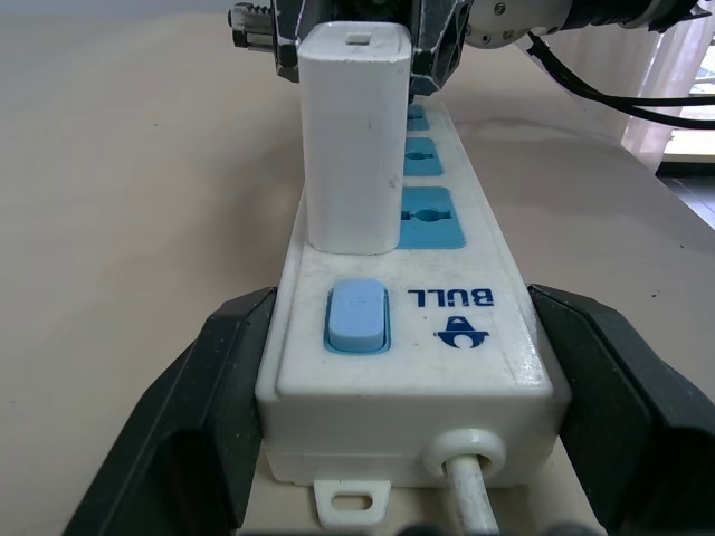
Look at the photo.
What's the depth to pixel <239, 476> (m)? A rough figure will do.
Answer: Around 0.07 metres.
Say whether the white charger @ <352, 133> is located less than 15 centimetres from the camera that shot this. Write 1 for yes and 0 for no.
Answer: 1
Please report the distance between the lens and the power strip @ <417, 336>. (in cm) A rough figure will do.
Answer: Close to 9 centimetres.
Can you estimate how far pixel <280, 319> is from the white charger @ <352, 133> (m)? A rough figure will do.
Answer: Approximately 0.04 metres.
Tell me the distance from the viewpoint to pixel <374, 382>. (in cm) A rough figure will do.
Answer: Around 8 centimetres.
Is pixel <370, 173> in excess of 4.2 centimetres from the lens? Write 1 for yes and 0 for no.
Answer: 1
